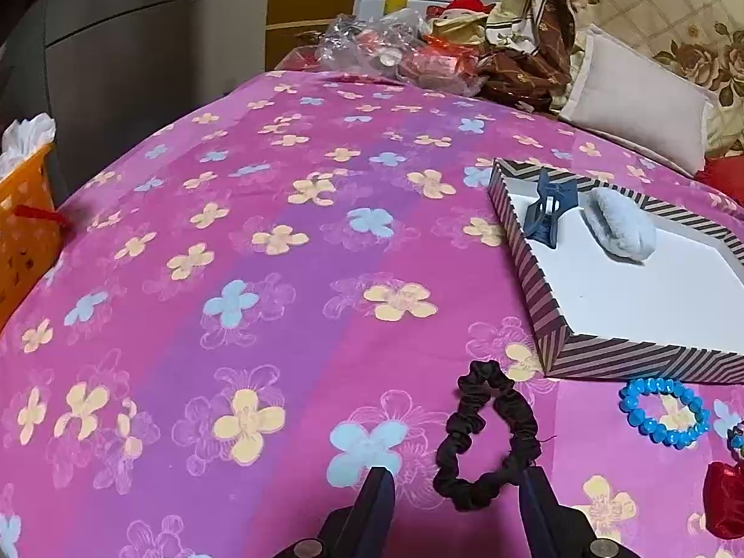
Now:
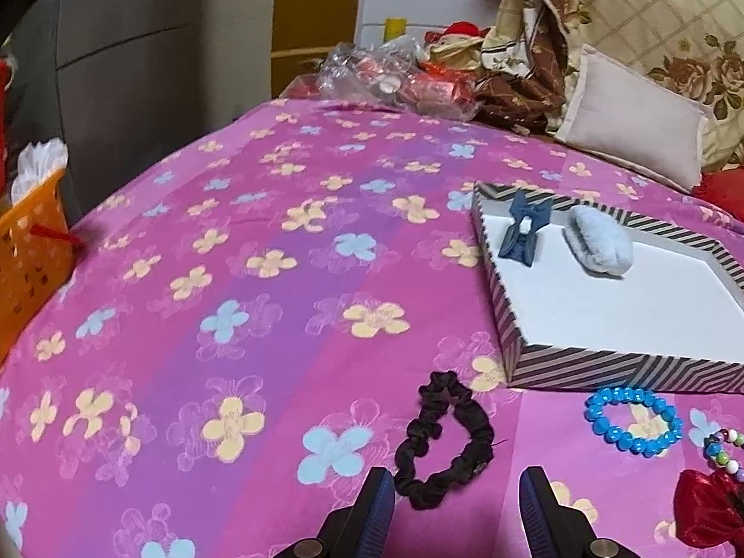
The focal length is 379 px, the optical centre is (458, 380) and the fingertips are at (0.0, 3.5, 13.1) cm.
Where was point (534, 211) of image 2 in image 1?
[559, 191]
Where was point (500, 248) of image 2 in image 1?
[524, 228]
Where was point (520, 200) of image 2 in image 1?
[545, 179]
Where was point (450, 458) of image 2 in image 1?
[496, 455]
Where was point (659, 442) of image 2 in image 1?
[689, 433]
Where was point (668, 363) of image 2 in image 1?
[701, 355]
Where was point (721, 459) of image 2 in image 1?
out of view
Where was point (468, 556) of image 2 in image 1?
out of view
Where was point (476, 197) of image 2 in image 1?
[498, 174]
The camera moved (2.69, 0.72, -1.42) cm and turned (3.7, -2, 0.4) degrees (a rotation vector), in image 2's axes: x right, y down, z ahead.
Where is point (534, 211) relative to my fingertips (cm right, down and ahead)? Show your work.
Same point in image 1: (559, 191)
Lens distortion: too large to triangulate
Depth ≈ 29.5 cm
Right of the camera ≈ 6.4 cm
Down from the camera ≈ -14.3 cm
From the fingertips = (right, down, depth) − fingertips = (6.4, -14.3, 29.5) − (0.0, 3.5, 13.1) = (6.4, -17.8, 16.4) cm
Would the fingertips close on that exact spot? no
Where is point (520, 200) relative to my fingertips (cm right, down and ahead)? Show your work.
Same point in image 1: (545, 179)
Lens distortion: too large to triangulate
Depth ≈ 29.7 cm
Right of the camera ≈ 5.4 cm
Down from the camera ≈ -15.5 cm
From the fingertips = (right, down, depth) − fingertips = (5.4, -15.5, 29.7) − (0.0, 3.5, 13.1) = (5.4, -19.0, 16.6) cm
Would the fingertips close on that exact spot? no
